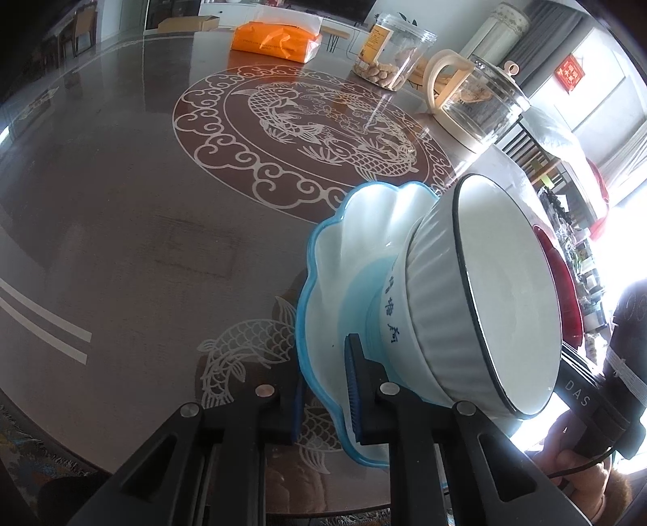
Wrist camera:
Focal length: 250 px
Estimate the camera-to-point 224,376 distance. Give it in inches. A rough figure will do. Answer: 5 inches
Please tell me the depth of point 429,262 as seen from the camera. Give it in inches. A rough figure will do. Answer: 3 inches
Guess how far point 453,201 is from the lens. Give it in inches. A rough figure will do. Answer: 3 inches
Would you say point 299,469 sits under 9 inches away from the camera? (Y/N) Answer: Y
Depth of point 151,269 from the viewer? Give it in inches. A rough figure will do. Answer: 5 inches
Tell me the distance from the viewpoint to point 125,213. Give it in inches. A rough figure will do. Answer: 5 inches
